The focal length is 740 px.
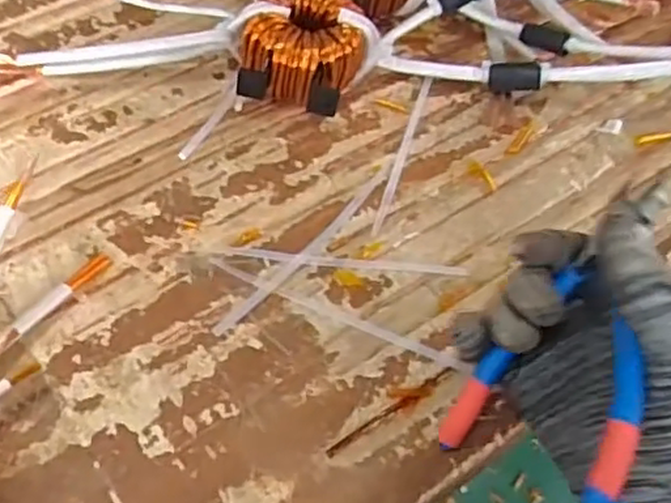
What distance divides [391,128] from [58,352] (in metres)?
0.25

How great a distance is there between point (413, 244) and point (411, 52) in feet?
0.54

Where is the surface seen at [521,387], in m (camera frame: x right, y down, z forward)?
(0.085, 0.063, 0.354)

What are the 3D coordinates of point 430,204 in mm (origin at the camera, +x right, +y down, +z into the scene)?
(56, -28, 445)

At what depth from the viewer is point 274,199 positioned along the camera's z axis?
43.7cm

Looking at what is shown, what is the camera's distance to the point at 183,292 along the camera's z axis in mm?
395

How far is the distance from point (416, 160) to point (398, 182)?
2.5 centimetres

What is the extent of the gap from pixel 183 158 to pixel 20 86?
12.9cm

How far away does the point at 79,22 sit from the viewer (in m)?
0.51

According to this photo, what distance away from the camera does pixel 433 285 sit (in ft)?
1.36

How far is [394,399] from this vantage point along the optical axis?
1.226 feet

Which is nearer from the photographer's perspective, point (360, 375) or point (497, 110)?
point (360, 375)

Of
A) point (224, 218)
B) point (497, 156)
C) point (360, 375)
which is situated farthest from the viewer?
point (497, 156)

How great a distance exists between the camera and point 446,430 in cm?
35.9

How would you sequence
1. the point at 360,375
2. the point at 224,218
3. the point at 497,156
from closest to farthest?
1. the point at 360,375
2. the point at 224,218
3. the point at 497,156

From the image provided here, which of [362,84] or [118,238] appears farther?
[362,84]

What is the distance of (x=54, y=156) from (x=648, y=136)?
0.38 m

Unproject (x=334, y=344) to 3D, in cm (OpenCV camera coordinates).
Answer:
(-0.1, 4.8, 38.7)

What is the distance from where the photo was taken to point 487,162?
472 mm

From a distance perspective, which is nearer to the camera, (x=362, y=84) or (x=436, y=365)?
(x=436, y=365)

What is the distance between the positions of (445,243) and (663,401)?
0.16 meters

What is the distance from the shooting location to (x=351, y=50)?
0.46m

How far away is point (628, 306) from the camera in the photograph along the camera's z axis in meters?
0.30
